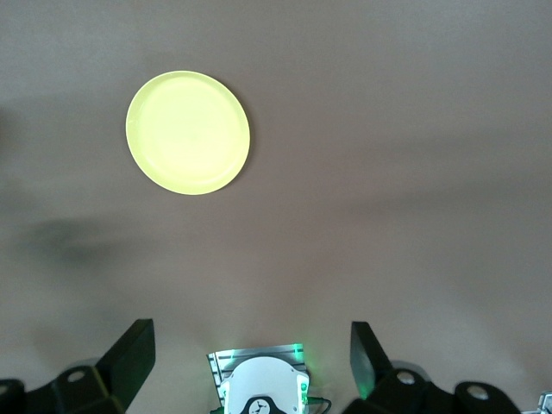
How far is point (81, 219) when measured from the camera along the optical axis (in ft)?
1.849

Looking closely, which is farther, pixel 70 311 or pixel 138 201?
pixel 70 311

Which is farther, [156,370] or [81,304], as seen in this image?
[156,370]

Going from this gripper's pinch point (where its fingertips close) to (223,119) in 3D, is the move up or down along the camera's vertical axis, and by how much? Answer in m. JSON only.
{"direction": "up", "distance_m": 0.193}

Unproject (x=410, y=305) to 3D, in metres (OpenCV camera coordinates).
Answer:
(0.256, 0.189, 0.645)

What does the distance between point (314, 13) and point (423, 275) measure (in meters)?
0.481

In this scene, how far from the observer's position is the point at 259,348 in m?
0.679

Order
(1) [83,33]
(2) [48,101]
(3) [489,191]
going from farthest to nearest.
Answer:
(3) [489,191]
(2) [48,101]
(1) [83,33]

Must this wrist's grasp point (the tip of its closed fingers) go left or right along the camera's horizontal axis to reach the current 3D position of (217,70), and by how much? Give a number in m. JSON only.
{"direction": "left", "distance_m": 0.076}

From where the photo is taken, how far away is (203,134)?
20.06 inches

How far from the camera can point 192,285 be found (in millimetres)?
618

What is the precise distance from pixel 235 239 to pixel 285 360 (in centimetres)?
29.1

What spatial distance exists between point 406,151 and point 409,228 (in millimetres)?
138

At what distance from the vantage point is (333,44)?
1.543 feet

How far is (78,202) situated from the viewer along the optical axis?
551mm

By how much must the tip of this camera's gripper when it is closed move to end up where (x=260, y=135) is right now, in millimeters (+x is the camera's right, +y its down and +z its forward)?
(-16, -172, 353)

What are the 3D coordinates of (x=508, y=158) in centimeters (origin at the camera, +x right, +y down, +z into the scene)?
(37.4, -8.1, 53.8)

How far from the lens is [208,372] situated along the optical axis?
2.300ft

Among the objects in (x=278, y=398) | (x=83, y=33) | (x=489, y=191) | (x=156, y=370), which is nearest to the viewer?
(x=83, y=33)

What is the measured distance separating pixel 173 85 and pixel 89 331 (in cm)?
50.7

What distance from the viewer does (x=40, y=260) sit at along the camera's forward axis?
0.592 m

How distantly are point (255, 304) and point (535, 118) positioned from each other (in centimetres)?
56.1

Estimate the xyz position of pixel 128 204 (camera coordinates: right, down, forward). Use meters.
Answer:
(-0.251, -0.006, 0.555)

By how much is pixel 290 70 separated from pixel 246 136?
115mm

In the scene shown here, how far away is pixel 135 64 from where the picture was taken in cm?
47.4

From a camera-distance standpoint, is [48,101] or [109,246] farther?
[109,246]

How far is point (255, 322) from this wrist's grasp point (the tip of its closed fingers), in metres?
0.517
